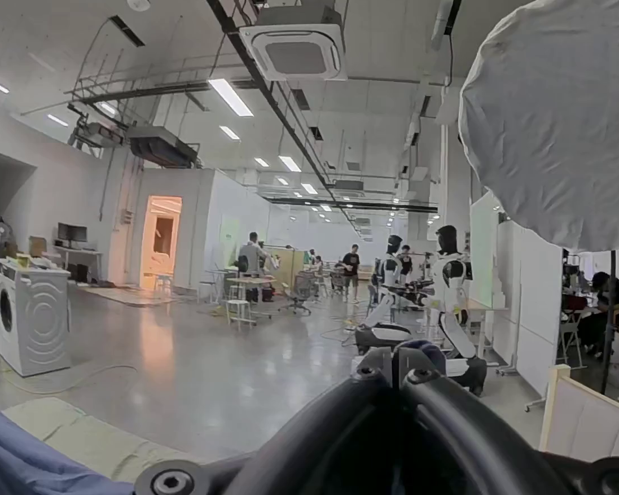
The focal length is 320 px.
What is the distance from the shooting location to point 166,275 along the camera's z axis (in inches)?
281.19

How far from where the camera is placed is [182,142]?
701.8cm

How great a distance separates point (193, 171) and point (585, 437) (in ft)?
26.539

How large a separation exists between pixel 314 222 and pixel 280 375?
476.8 centimetres

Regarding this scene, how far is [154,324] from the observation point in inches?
183.47

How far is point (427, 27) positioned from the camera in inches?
168.01

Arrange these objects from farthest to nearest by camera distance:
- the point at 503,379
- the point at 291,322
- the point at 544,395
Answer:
the point at 291,322 > the point at 503,379 > the point at 544,395

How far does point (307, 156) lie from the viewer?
7344 mm

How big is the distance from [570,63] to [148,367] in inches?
150.19

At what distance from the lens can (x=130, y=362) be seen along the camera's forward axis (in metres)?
3.034

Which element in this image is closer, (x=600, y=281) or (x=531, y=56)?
(x=531, y=56)

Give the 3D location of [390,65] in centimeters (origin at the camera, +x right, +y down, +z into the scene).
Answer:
(145.6, -364.0, 554.7)

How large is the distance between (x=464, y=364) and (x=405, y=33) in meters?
5.236

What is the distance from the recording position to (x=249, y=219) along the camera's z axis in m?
7.883

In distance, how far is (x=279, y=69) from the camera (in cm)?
333.0

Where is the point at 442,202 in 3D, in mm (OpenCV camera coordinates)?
(2502, -839, 5665)

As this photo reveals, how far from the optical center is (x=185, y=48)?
18.443 ft

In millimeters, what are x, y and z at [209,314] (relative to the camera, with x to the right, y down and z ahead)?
(-1922, 1256, 5885)

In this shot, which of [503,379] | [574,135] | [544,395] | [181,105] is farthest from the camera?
[181,105]

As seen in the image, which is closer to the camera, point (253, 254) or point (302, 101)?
point (253, 254)

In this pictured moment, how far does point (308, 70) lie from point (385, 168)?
4966 millimetres

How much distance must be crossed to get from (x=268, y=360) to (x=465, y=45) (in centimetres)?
579.5

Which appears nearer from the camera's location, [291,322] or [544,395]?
[544,395]
